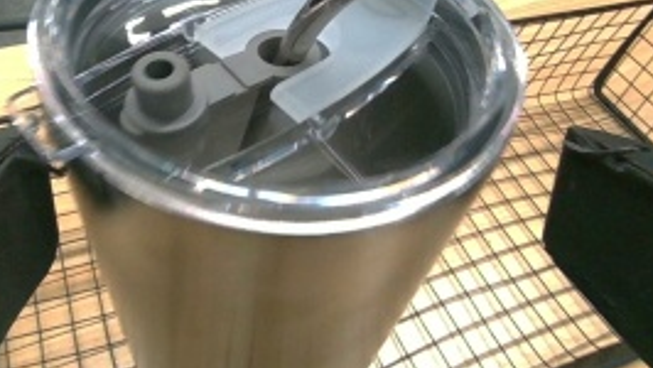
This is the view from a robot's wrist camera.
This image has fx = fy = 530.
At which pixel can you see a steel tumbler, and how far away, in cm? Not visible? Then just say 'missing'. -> <263, 312>, 9 centimetres
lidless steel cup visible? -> no
